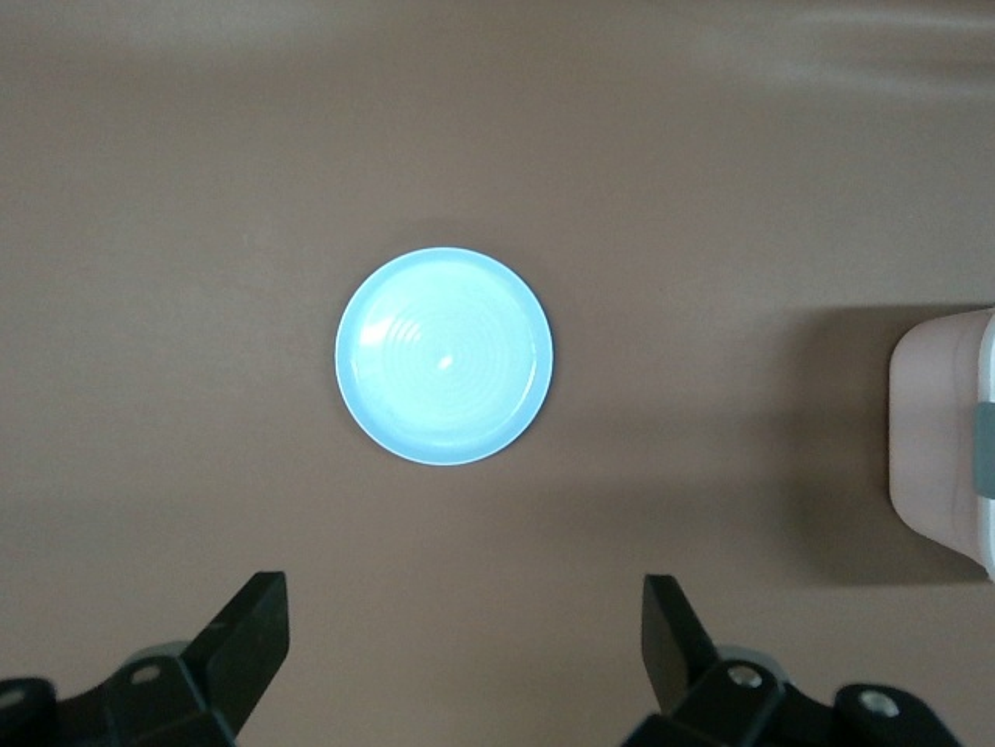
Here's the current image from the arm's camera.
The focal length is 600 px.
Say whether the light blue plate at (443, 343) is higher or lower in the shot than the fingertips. In the shot, the light blue plate at (443, 343) appears higher than the fingertips.
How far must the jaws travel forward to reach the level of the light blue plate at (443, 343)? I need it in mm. 366 mm.
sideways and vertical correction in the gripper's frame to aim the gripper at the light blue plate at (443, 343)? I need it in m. You'd move 0.041 m left and 0.062 m up.
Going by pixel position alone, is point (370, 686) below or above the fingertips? In the picture, point (370, 686) is below the fingertips.
